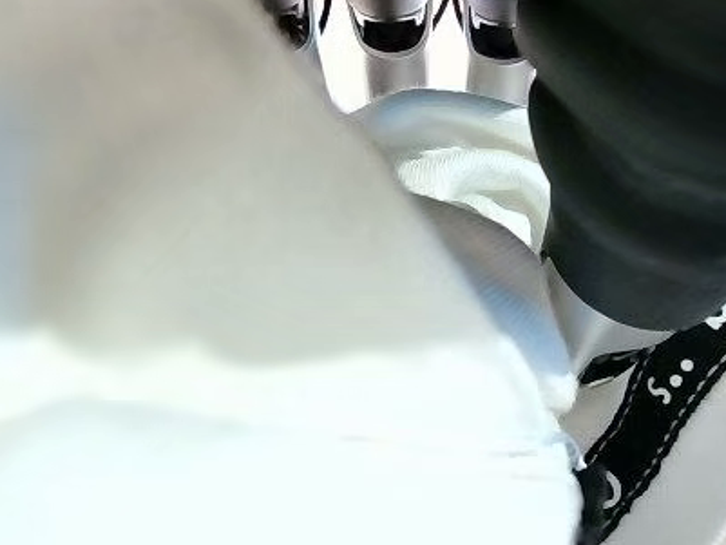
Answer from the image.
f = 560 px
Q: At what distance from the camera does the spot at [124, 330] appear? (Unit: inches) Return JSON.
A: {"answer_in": 4.6}
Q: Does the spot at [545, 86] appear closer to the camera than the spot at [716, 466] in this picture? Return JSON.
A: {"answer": true}
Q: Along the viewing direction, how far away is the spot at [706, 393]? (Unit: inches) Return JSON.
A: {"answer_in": 3.6}
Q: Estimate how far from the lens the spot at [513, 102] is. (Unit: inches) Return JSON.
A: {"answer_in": 4.5}
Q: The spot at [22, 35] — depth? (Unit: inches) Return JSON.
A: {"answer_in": 4.7}
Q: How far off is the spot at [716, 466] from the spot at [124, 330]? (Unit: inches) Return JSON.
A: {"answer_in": 4.5}
